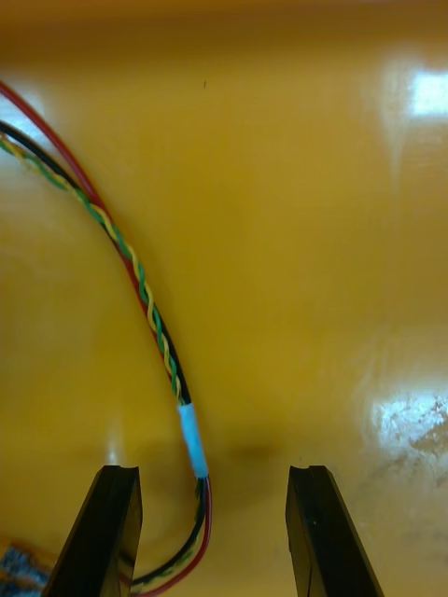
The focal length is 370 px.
Measured from the camera, the spot at [196, 520] is 11.8 centimetres away.
The depth of the spot at [323, 236] is 9.4 centimetres.
The camera is separated from the spot at [189, 78] by 8.2 centimetres.
The distance separating the spot at [362, 312] and the spot at [122, 351] is roughly 6.7 centimetres.
The spot at [122, 351] lies at roughly 10.2 centimetres from the camera.
The distance from the camera to the spot at [362, 312] is 10.0 centimetres.
